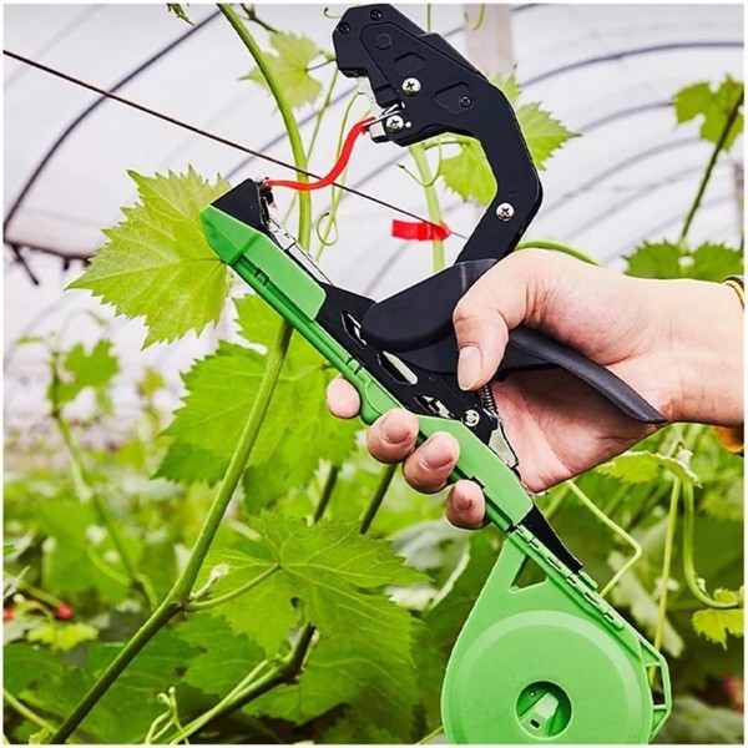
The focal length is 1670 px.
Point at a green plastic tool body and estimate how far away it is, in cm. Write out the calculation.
Pixel: (509, 625)
Edge pixels: (213, 206), (613, 741)
Span in the image = sqrt((613 - 213)^2 + (741 - 206)^2) = 668 px
Real span: about 25.7 cm
Depth = focal length * real span / span in the image = 1670 * 25.7 / 668 = 64.2 cm
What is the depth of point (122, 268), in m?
0.714
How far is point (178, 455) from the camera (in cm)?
86.6
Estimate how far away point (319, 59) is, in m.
0.879
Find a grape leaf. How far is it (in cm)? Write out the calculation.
Pixel: (350, 613)
Edge pixels: (301, 521), (405, 733)
Span in the image = sqrt((405 - 301)^2 + (733 - 521)^2) = 236 px
Real span: about 10.5 cm
Depth = focal length * real span / span in the image = 1670 * 10.5 / 236 = 74.3 cm
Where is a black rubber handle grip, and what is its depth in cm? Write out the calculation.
Pixel: (579, 365)
Edge pixels: (509, 340), (665, 419)
Span in the image = sqrt((665 - 509)^2 + (419 - 340)^2) = 175 px
Real span: about 7.1 cm
Depth = focal length * real span / span in the image = 1670 * 7.1 / 175 = 67.8 cm
